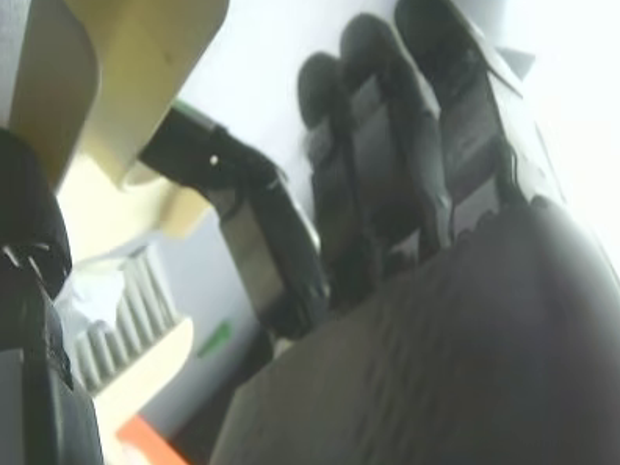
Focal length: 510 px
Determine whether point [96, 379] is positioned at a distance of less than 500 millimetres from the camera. Yes.
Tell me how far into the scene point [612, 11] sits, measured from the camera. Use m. 0.304
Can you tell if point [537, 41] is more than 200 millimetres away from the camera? Yes.
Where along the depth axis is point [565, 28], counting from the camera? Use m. 0.326
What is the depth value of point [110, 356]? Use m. 0.292
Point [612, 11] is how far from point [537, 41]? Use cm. 4.9
